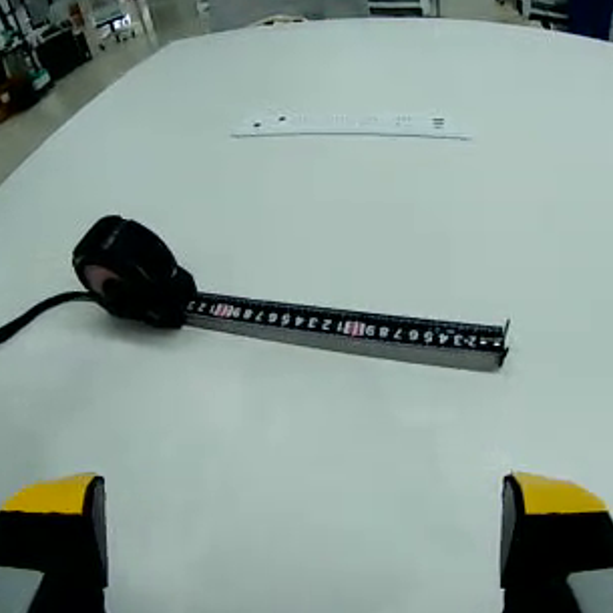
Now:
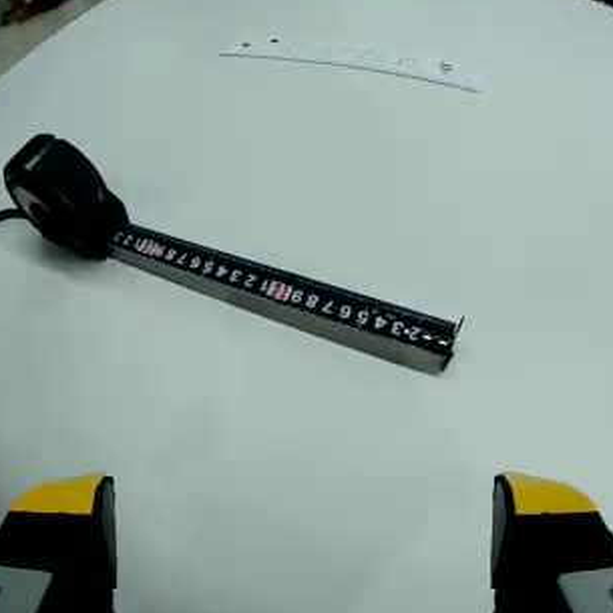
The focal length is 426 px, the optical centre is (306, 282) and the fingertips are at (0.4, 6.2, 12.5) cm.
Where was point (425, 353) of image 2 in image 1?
[484, 354]
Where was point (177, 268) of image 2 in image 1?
[257, 324]
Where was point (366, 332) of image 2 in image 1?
[434, 348]
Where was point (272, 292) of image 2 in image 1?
[348, 330]
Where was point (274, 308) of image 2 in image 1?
[351, 343]
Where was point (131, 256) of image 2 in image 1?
[208, 320]
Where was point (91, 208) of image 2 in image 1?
[166, 280]
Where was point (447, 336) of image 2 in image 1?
[499, 338]
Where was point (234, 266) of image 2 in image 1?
[309, 314]
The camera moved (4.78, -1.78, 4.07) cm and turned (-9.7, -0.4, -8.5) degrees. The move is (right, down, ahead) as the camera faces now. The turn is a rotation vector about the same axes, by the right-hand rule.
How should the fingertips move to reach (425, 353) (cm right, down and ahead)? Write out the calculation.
Match in image 1: (484, 354)
Lens distortion: too large to triangulate
Depth by eye ≈ 21.9 cm
Right of the camera ≈ 6.4 cm
Down from the camera ≈ 3.8 cm
Offset = (right, down, depth) - fingertips = (6.4, 3.8, 21.9) - (0.4, 6.2, 12.5) = (6.0, -2.4, 9.4) cm
Between the fingers? no
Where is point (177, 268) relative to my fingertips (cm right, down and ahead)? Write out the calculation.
Match in image 1: (257, 324)
Lens distortion: small
Without the rotation = (257, 324) rotated by (9.7, 0.4, 8.5) degrees = (260, 244)
Disparity in x = 260 - 177 = 83 px
Pixels from centre = 260 - 306 = -46 px
Depth = (focal length * move right - pixels from centre * move ahead) / disparity = (426 * 4.78 - (-46) * 4.07) / 83 = (2036.28 - (-187.22)) / 83 = 2223.5 / 83 = 26.8 cm
Right of the camera ≈ -8.4 cm
Down from the camera ≈ -0.9 cm
Offset = (right, down, depth) - fingertips = (-8.4, -0.9, 26.8) - (0.4, 6.2, 12.5) = (-8.8, -7.1, 14.3) cm
Between the fingers? no
